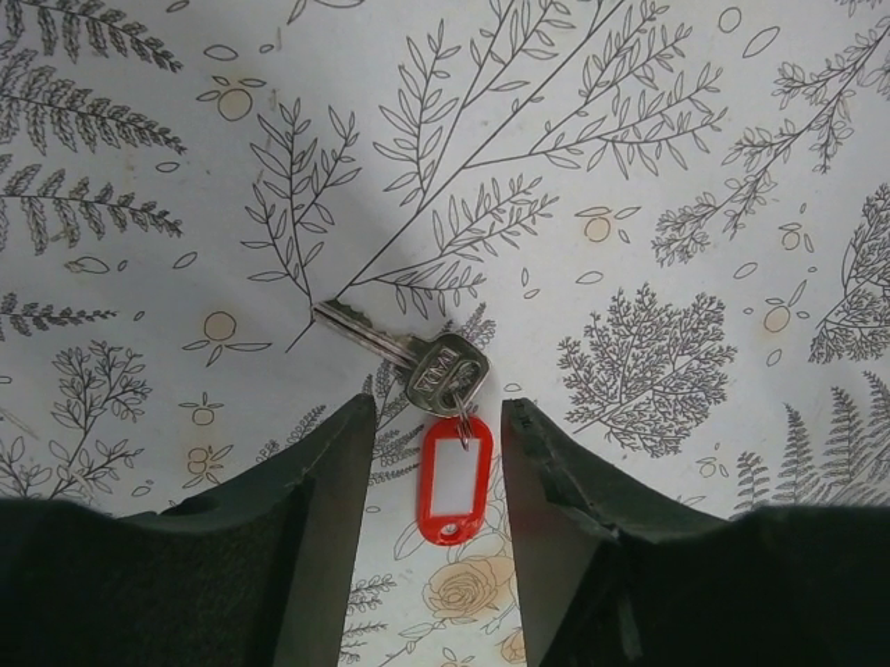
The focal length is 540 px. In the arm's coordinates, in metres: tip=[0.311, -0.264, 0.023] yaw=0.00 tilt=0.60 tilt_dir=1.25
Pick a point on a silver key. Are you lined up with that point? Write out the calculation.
Silver key: at (447, 368)
Spot straight below the gripper: (426, 391)
Offset right in the image ≈ 0.006 m
Offset up in the image ≈ 0.006 m
Image right, in the arm's axes = (cos(yaw), sin(yaw)) = (cos(0.00), sin(0.00)) = (1.000, 0.000)
Image up, in the arm's axes = (-sin(yaw), cos(yaw)) = (0.000, 1.000)
Move = offset right · image right + offset up · image up = 0.006 · (1.000, 0.000) + 0.006 · (0.000, 1.000) = (0.006, 0.006) m
Target = tip + move = (0.311, -0.264) + (0.006, 0.006) = (0.317, -0.258) m
Length of the move = √(0.006² + 0.006²) = 0.008 m
Lined up (within 0.02 m)? 0.008 < 0.02, so yes
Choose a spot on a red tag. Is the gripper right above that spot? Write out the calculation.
Red tag: at (452, 520)
Spot straight below the gripper: (426, 391)
Offset right in the image ≈ 0.008 m
Offset up in the image ≈ -0.048 m
Image right, in the arm's axes = (cos(yaw), sin(yaw)) = (cos(0.00), sin(0.00)) = (1.000, 0.000)
Image up, in the arm's axes = (-sin(yaw), cos(yaw)) = (0.000, 1.000)
Move = offset right · image right + offset up · image up = 0.008 · (1.000, 0.000) + (-0.048) · (0.000, 1.000) = (0.008, -0.048) m
Target = tip + move = (0.311, -0.264) + (0.008, -0.048) = (0.319, -0.312) m
Length of the move = √(0.008² + (-0.048)²) = 0.049 m
Lined up (within 0.02 m)? 0.049 ≥ 0.02, so no
